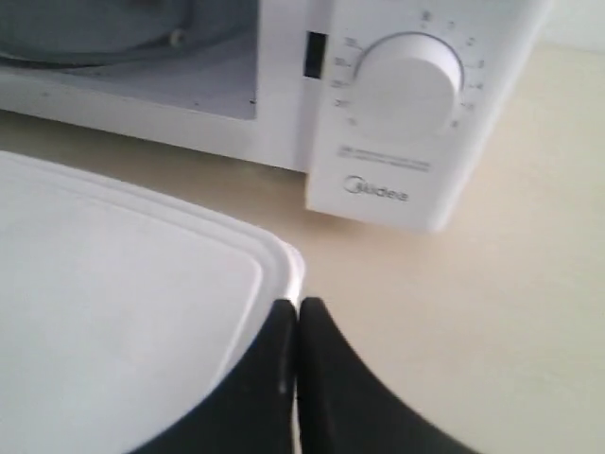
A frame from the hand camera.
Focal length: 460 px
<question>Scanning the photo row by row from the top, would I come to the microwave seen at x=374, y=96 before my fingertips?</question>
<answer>yes</answer>
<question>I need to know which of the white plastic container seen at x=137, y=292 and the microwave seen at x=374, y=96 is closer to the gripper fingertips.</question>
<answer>microwave</answer>
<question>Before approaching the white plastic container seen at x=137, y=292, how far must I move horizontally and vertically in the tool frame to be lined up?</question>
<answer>left: 0.085 m; down: 0.057 m</answer>
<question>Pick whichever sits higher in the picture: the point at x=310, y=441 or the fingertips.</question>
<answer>the fingertips</answer>
